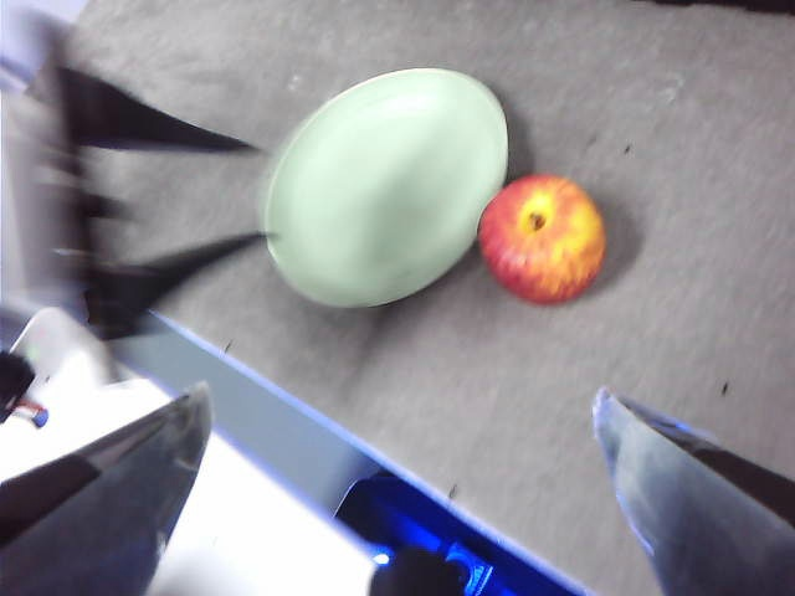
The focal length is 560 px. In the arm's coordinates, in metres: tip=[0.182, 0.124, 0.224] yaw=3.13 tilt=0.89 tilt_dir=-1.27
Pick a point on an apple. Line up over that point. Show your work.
Apple: at (542, 241)
Spot straight below the gripper: (542, 505)
Offset right in the image ≈ 0.023 m
Offset up in the image ≈ 0.126 m
Image right, in the arm's axes = (cos(yaw), sin(yaw)) = (cos(3.13), sin(3.13)) = (-1.000, 0.012)
Image up, in the arm's axes = (-sin(yaw), cos(yaw)) = (-0.012, -1.000)
Move = offset right × image right + offset up × image up = 0.023 × (-1.000, 0.012) + 0.126 × (-0.012, -1.000) = (-0.025, -0.126) m
Target = tip + move = (0.182, 0.124) + (-0.025, -0.126) = (0.157, -0.002) m
Distance to move = √((-0.025)² + (-0.126)²) = 0.128 m
Lined up to begin with (within 0.02 m)? 0.128 ≥ 0.02, so no
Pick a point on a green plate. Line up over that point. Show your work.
Green plate: at (379, 191)
Spot straight below the gripper: (542, 505)
Offset right in the image ≈ -0.104 m
Offset up in the image ≈ 0.237 m
Image right, in the arm's axes = (cos(yaw), sin(yaw)) = (cos(3.13), sin(3.13)) = (-1.000, 0.012)
Image up, in the arm's axes = (-sin(yaw), cos(yaw)) = (-0.012, -1.000)
Move = offset right × image right + offset up × image up = -0.104 × (-1.000, 0.012) + 0.237 × (-0.012, -1.000) = (0.101, -0.238) m
Target = tip + move = (0.182, 0.124) + (0.101, -0.238) = (0.283, -0.114) m
Distance to move = √(0.101² + (-0.238)²) = 0.259 m
Lined up to begin with (within 0.02 m)? 0.259 ≥ 0.02, so no
